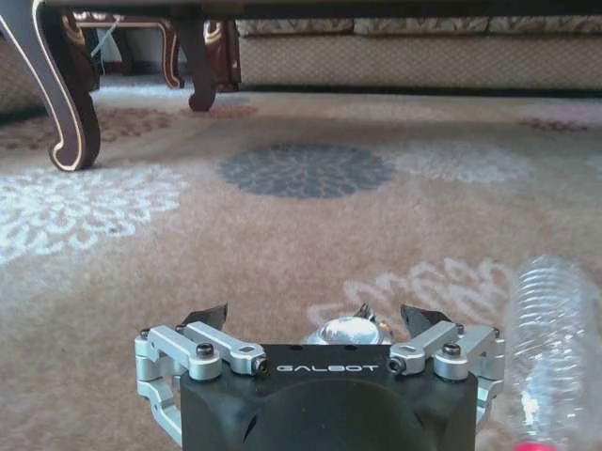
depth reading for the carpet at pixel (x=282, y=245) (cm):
48.6
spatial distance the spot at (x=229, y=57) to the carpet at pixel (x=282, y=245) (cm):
152.5
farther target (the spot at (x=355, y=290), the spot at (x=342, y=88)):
spot at (x=342, y=88)
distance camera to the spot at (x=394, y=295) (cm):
39.0
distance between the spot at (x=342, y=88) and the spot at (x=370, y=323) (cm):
163.3
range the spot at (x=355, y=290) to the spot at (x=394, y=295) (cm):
4.2
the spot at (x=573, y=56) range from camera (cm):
150.2
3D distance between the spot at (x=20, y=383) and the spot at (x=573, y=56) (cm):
200.0
